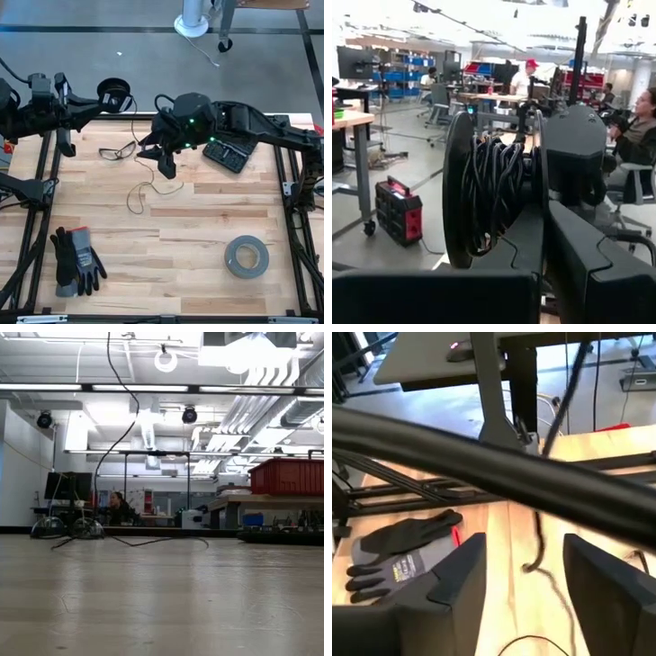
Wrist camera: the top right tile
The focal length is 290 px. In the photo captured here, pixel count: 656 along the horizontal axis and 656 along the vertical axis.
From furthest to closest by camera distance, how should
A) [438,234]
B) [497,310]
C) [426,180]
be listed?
[426,180] > [438,234] > [497,310]

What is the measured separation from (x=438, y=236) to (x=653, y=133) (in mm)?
2004

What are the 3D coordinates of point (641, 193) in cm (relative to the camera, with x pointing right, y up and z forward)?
(127.8, -26.8, 240.7)

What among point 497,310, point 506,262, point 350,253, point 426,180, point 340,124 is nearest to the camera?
point 497,310

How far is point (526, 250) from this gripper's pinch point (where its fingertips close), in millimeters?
43

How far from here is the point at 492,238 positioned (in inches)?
4.16

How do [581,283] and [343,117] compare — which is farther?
[343,117]

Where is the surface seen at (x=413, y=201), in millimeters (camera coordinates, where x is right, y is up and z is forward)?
(-607, -306, 2275)

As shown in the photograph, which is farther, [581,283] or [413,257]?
[413,257]

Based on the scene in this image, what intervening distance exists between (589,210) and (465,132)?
7.24 inches

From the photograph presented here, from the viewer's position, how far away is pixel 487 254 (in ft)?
0.213

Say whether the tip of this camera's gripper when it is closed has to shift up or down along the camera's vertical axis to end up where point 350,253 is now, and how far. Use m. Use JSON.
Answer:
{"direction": "down", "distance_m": 0.659}

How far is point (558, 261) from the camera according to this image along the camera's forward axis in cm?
8.4

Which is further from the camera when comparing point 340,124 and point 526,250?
point 340,124

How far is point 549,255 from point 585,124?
20.3cm

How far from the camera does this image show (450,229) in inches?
4.10

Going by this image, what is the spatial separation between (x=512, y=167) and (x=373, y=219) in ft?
9.048

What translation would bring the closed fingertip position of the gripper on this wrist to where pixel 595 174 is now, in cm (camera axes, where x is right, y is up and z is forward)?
(6.9, 0.9, 13.8)

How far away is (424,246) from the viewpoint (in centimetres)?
237.0

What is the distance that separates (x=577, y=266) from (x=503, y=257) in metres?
0.018

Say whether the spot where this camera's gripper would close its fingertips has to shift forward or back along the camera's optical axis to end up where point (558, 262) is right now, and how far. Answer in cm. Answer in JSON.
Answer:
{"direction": "back", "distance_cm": 2.4}

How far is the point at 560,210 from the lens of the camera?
0.094 meters

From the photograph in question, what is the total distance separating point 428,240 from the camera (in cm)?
245.8

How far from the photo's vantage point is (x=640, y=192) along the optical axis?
238.9cm

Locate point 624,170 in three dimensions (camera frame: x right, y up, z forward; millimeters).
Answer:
(1124, -74, 2426)

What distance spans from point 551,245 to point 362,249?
98.88 inches

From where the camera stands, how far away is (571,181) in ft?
0.805
